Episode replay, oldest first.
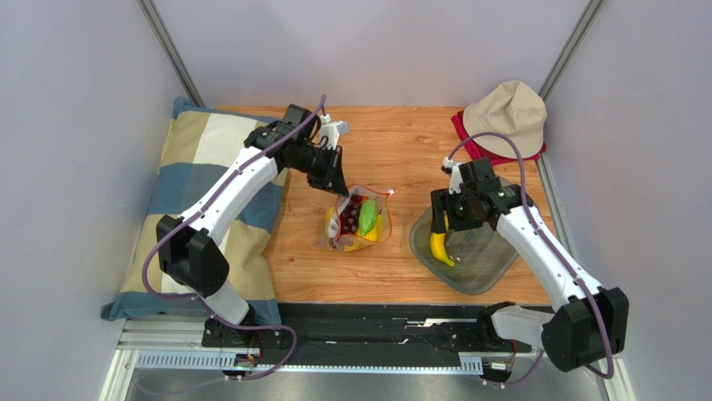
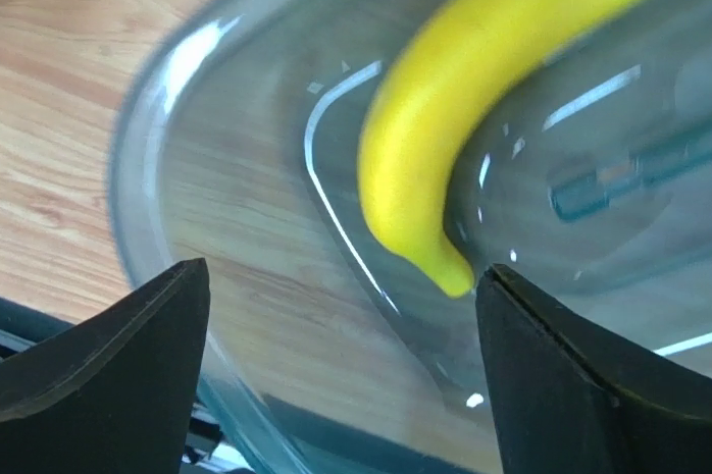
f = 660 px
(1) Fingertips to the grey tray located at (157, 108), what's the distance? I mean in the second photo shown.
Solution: About 84 millimetres
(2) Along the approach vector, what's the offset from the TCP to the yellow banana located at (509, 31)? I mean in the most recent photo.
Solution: About 88 millimetres
